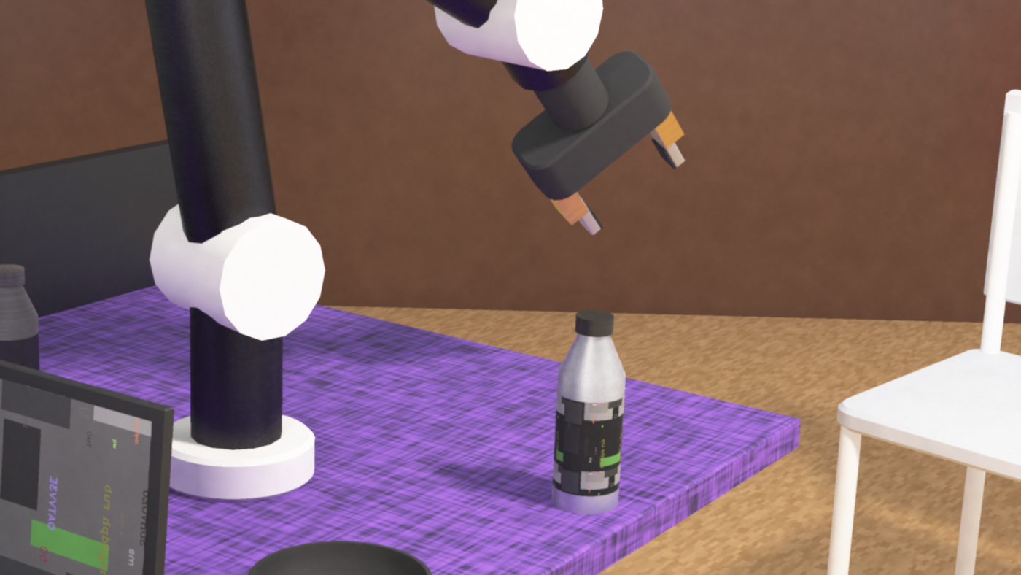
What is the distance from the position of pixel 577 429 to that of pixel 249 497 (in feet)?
0.865

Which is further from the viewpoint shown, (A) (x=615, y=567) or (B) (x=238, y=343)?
(A) (x=615, y=567)

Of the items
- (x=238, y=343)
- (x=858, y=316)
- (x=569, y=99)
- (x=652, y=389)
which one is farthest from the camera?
(x=858, y=316)

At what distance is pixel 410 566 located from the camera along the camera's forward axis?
49.08 inches

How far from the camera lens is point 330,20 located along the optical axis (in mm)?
4274

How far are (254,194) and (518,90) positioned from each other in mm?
2982

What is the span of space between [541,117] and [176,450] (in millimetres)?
451

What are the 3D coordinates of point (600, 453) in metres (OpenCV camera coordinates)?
(0.071, 0.130, 1.424)

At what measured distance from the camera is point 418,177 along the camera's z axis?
4.384 meters

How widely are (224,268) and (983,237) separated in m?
3.417

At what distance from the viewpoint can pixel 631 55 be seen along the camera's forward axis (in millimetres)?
1630

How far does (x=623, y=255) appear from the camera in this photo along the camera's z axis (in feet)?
14.634

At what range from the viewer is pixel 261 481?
142.9cm

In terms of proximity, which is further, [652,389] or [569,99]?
[652,389]

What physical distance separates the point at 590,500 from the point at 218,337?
12.55 inches

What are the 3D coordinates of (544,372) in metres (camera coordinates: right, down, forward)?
(0.033, 0.083, 1.781)

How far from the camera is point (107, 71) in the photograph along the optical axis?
14.044ft

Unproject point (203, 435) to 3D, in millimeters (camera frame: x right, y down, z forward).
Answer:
(-245, 118, 1448)

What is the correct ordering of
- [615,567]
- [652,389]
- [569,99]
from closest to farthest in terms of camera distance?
[569,99] < [652,389] < [615,567]

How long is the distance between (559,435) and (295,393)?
0.351 metres

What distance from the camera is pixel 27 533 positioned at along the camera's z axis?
43.41 inches

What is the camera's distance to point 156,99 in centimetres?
430.4
